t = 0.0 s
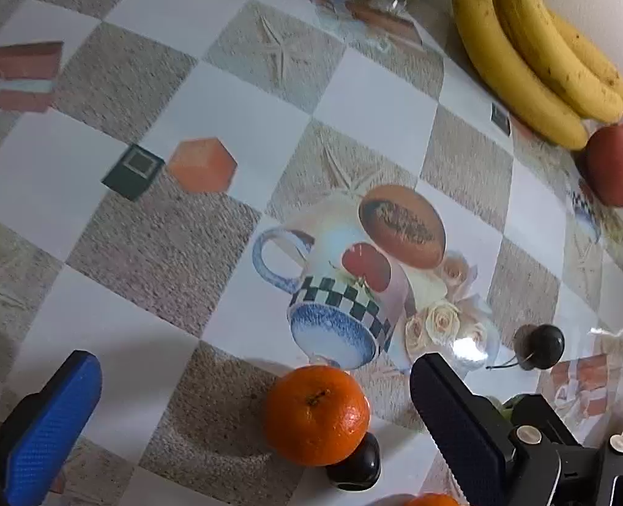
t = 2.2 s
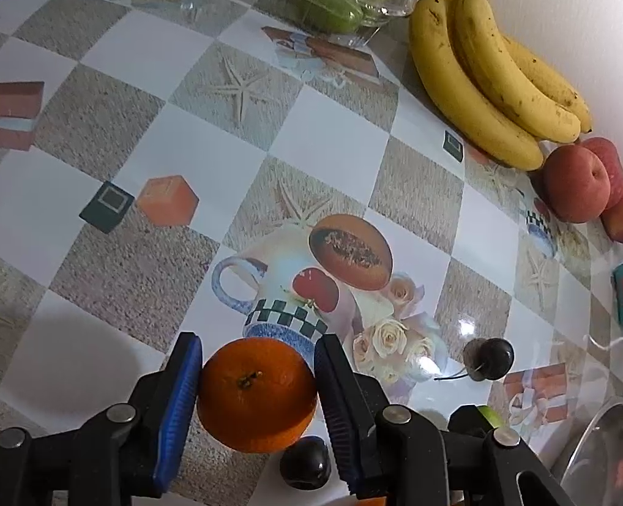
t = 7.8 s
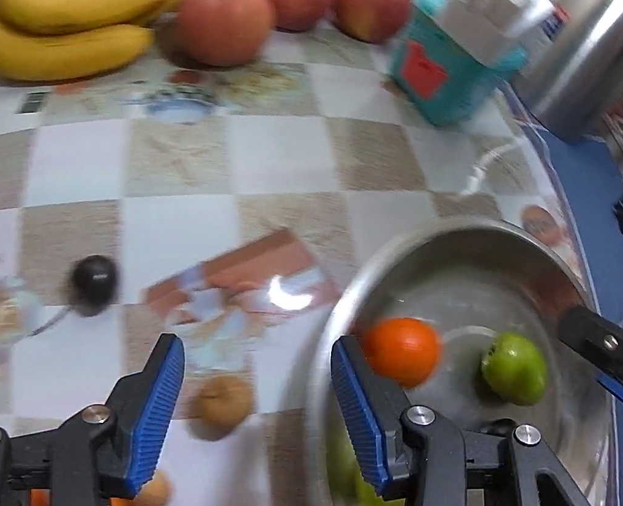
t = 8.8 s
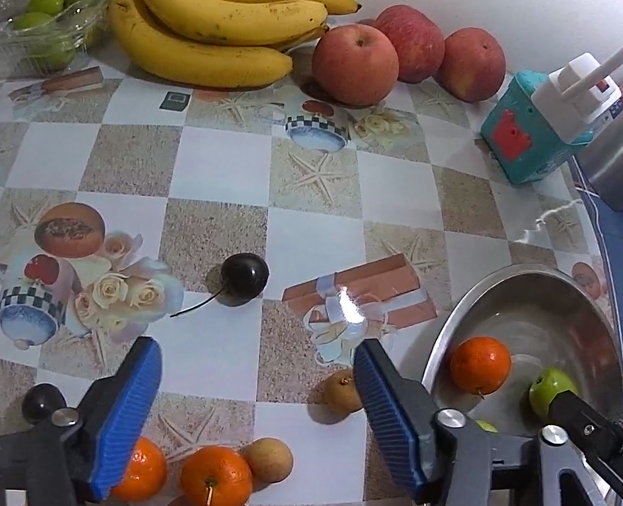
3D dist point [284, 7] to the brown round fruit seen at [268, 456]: 31 centimeters
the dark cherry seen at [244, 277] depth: 21 centimeters
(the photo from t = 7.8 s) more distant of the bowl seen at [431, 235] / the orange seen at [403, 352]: The bowl
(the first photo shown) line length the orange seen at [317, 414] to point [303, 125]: 14 centimeters
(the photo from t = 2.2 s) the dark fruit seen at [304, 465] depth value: 15 centimeters
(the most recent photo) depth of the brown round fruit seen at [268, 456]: 17 centimeters
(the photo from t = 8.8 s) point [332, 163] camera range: 28 centimeters
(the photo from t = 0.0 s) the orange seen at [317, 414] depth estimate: 12 centimeters
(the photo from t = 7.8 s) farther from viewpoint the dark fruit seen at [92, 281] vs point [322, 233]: Point [322, 233]
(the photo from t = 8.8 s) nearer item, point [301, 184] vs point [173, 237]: Point [173, 237]
